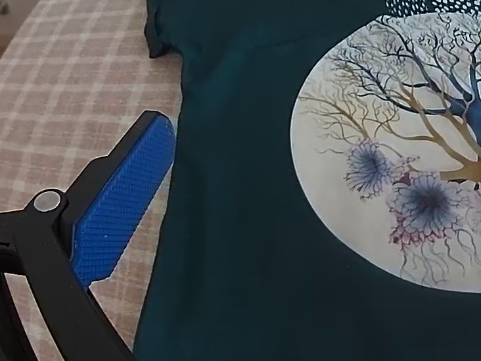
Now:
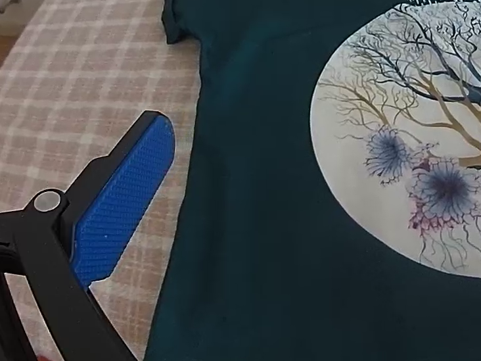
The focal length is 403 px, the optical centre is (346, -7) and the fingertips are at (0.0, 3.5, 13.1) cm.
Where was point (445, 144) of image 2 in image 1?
[427, 158]
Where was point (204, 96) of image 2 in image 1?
[186, 110]
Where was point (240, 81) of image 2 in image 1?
[223, 94]
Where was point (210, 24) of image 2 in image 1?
[193, 37]
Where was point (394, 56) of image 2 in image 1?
[375, 69]
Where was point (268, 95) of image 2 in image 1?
[249, 108]
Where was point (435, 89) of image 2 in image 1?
[416, 101]
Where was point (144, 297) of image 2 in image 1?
[128, 310]
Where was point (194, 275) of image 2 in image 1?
[177, 289]
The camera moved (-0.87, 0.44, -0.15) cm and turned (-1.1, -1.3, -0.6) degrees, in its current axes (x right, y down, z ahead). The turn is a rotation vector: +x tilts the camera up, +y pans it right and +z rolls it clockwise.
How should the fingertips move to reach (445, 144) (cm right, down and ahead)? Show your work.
In image 1: (427, 158)
Lens distortion: too large to triangulate
Depth ≈ 26.7 cm
Right of the camera ≈ 7.1 cm
Down from the camera ≈ 10.8 cm
Offset = (right, down, depth) − fingertips = (7.1, 10.8, 26.7) − (0.0, 3.5, 13.1) = (7.1, 7.3, 13.6) cm
Would the fingertips close on that exact spot? no
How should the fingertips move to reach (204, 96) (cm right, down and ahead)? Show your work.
In image 1: (186, 110)
Lens distortion: too large to triangulate
Depth ≈ 30.1 cm
Right of the camera ≈ -11.3 cm
Down from the camera ≈ 8.2 cm
Offset = (right, down, depth) − fingertips = (-11.3, 8.2, 30.1) − (0.0, 3.5, 13.1) = (-11.3, 4.7, 17.0) cm
Would the fingertips close on that exact spot? no
